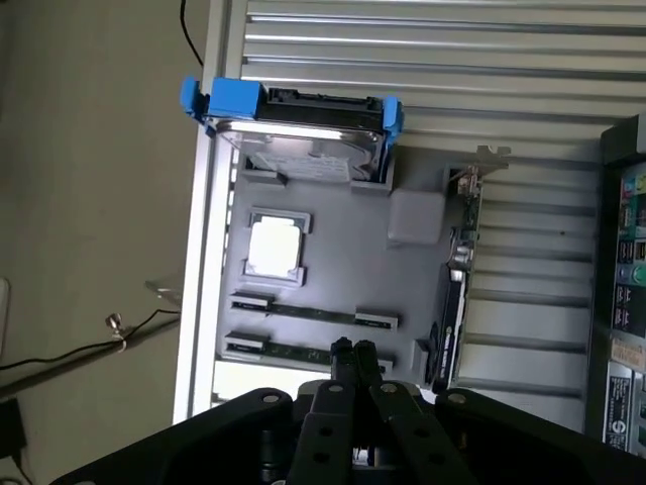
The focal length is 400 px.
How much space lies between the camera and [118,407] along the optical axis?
4.161ft

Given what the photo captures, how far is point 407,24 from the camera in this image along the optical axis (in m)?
0.361

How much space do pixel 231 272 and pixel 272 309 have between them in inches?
2.16

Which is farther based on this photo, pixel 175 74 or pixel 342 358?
pixel 175 74

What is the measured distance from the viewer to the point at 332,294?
0.352 metres

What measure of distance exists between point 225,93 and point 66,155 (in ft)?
4.552

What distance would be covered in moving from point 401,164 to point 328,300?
0.136 metres

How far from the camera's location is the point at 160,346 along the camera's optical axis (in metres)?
1.259

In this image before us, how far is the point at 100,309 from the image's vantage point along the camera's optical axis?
4.206 ft

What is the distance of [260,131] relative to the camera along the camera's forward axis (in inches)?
8.54

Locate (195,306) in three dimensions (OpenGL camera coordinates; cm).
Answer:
(-11.9, -5.6, -37.3)

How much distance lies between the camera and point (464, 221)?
293mm

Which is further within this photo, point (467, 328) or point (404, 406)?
point (467, 328)

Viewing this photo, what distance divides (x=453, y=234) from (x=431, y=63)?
168 mm

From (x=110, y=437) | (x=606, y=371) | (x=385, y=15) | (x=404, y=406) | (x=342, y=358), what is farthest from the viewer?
(x=110, y=437)

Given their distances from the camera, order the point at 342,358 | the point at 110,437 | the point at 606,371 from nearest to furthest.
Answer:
the point at 342,358, the point at 606,371, the point at 110,437

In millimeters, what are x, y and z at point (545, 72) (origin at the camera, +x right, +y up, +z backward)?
(197, 154, -347)

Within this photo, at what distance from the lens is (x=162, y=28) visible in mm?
1294

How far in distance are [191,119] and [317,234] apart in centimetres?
108.4

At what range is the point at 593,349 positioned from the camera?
0.323m

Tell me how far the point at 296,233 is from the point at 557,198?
0.230 metres

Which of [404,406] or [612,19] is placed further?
[612,19]

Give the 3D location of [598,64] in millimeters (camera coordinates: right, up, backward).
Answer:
(240, 159, -342)
